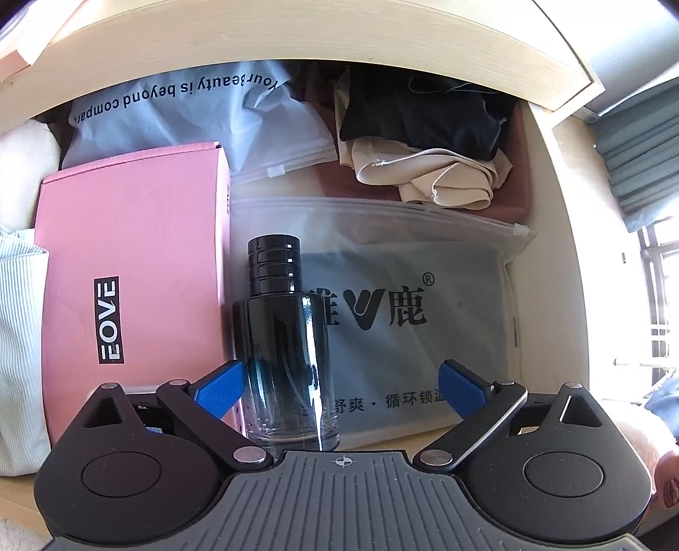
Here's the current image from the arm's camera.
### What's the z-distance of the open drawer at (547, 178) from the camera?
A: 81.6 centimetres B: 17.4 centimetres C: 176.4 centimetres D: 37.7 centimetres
B

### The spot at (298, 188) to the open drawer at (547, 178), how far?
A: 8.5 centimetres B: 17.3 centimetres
B

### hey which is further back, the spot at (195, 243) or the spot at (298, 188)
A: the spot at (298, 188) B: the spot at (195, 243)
A

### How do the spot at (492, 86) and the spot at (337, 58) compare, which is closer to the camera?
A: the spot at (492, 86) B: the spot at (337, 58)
B

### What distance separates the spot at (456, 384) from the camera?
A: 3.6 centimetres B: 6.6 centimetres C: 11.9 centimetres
C

